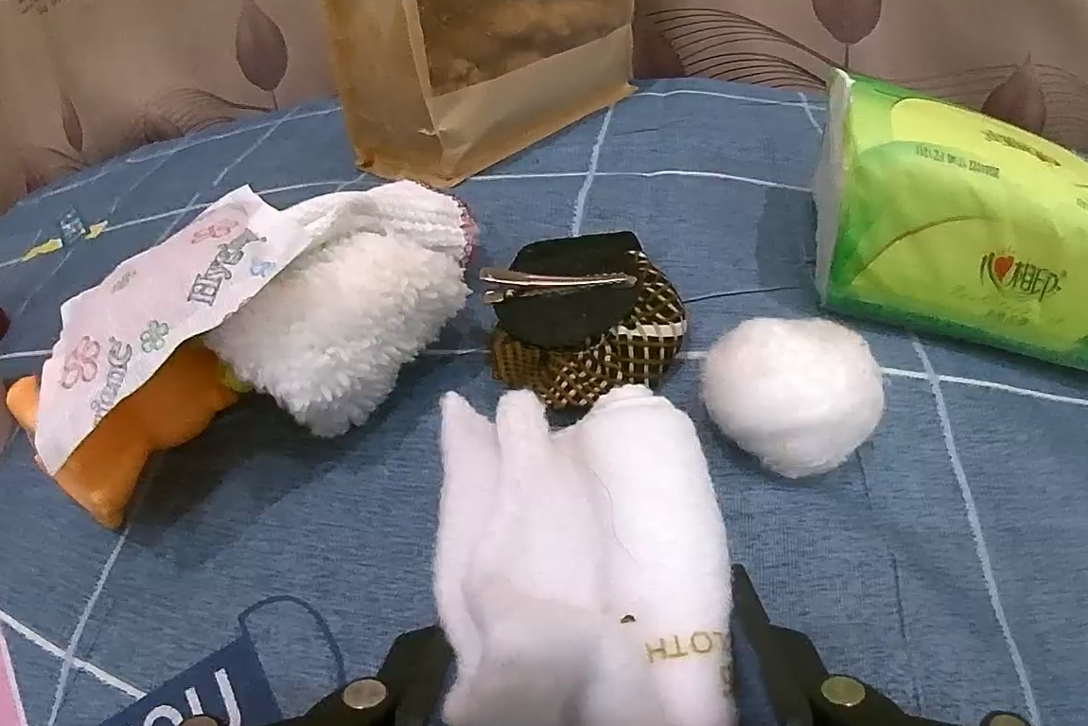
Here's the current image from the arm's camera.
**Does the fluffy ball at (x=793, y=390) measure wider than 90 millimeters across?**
No

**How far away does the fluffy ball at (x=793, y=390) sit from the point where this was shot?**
125 millimeters

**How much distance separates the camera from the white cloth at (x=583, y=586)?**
102 millimeters

